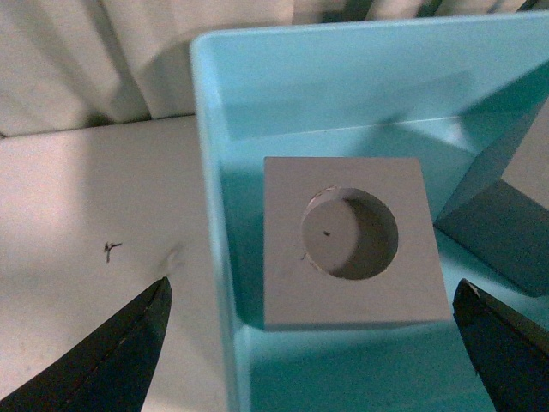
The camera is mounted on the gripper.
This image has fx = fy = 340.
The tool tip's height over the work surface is 147 mm.
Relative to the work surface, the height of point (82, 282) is 0 mm.
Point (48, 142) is 0 mm above the work surface.
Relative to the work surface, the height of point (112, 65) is 72 mm.
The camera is 248 mm above the work surface.
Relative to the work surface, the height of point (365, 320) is 84 mm.
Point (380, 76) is 59 mm above the work surface.
